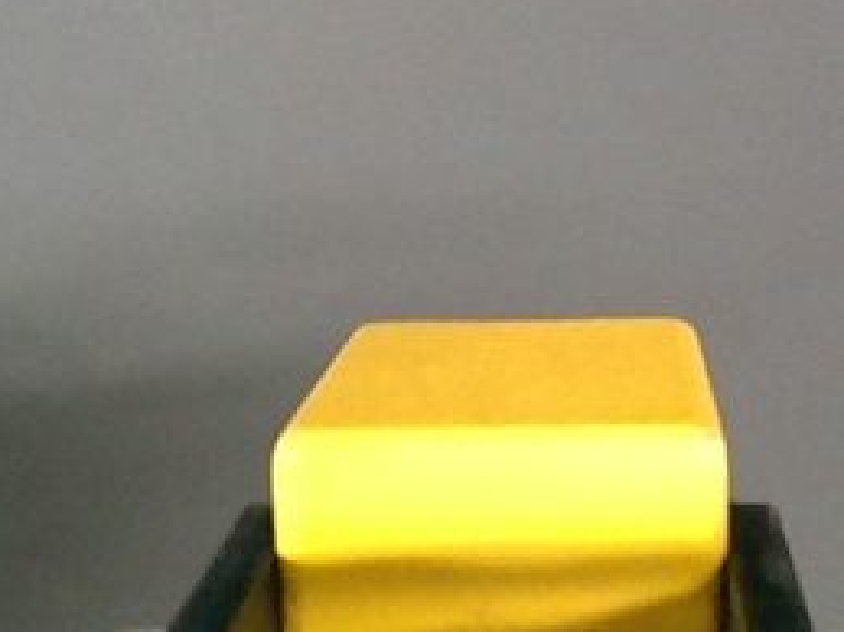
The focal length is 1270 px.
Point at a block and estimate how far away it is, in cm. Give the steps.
Pixel: (503, 493)
Edge pixels: (286, 588), (719, 581)
Size in pixels = sqrt((719 - 286)**2 + (588 - 581)**2) = 433 px
Physical size ~ 4.8 cm
Depth = focal length * physical size / size in pixels = 1270 * 4.8 / 433 = 14.1 cm
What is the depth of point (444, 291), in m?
0.56
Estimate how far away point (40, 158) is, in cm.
55.7
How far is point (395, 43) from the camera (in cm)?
53.3
